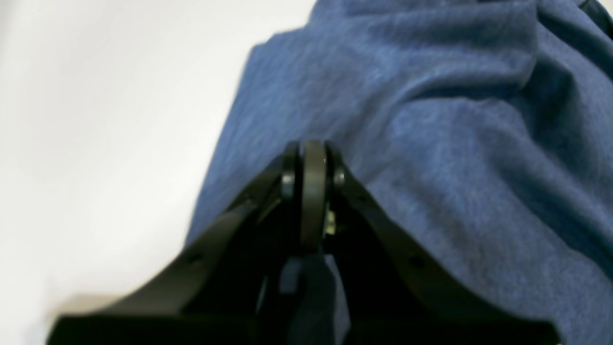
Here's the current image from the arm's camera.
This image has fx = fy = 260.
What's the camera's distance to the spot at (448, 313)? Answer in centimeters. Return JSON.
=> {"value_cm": 5.0}
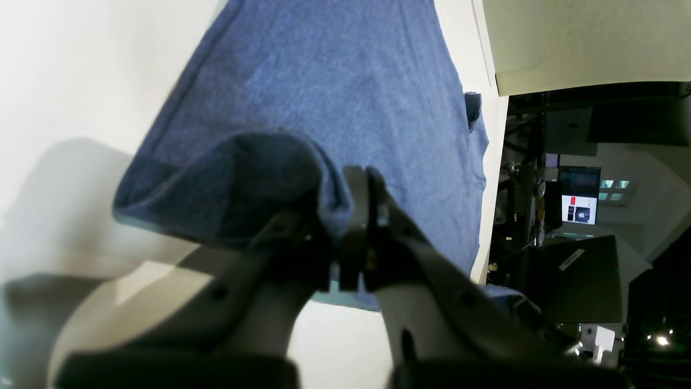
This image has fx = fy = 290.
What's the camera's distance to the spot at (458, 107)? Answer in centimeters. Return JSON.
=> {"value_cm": 51.2}
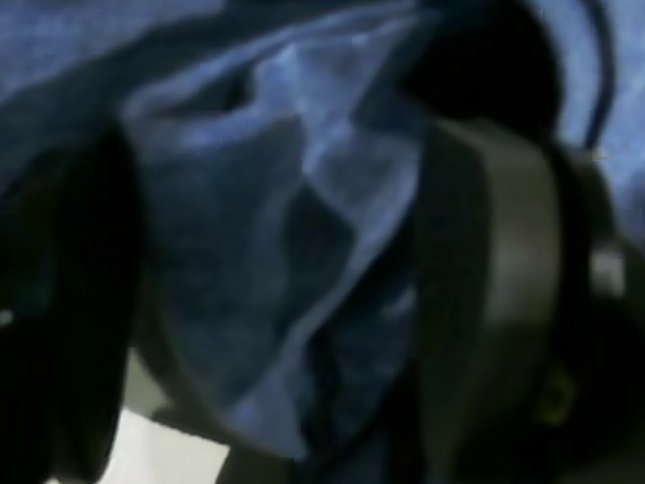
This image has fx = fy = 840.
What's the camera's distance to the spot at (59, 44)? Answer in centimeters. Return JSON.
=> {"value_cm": 11.3}
